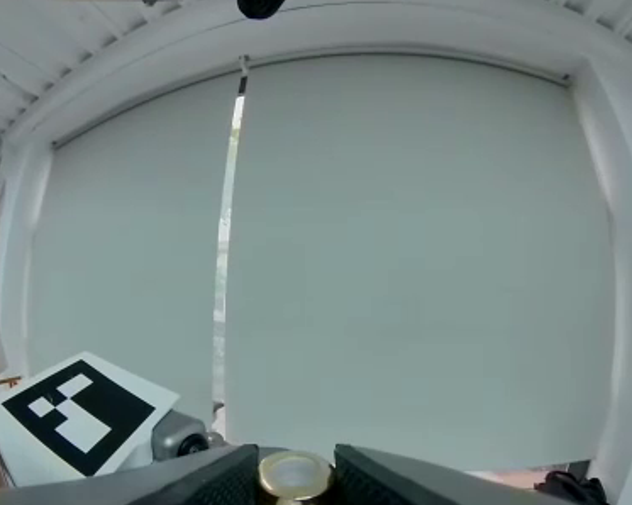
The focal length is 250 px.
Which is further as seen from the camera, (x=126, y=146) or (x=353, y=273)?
(x=126, y=146)

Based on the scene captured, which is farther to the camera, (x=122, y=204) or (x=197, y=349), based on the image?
(x=122, y=204)

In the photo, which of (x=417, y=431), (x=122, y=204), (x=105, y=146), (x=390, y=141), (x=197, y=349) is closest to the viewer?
(x=417, y=431)

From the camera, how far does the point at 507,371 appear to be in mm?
764

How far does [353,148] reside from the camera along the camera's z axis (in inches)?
41.59

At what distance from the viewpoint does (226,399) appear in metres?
0.87

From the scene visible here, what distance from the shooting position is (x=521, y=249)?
0.87 meters

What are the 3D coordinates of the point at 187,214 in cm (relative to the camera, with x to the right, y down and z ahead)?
(-56.8, -18.9, 109.4)

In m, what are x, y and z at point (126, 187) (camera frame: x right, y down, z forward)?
(-0.994, -0.398, 1.204)

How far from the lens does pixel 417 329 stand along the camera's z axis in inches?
33.40

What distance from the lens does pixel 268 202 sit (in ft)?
3.44

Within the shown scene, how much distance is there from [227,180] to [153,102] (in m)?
0.86

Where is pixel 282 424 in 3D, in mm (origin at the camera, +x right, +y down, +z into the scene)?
(-124, 644, 819)

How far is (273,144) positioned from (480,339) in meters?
1.12

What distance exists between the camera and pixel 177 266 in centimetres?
104.1

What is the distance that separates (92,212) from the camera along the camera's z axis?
121.6cm

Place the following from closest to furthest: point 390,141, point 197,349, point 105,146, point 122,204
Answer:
point 197,349, point 390,141, point 122,204, point 105,146

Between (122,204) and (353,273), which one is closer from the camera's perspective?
(353,273)

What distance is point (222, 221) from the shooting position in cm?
105.9

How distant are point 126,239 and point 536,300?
6.000 ft

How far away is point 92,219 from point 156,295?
0.71 m

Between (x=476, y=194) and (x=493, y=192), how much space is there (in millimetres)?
78

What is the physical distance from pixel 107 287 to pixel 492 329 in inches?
68.27
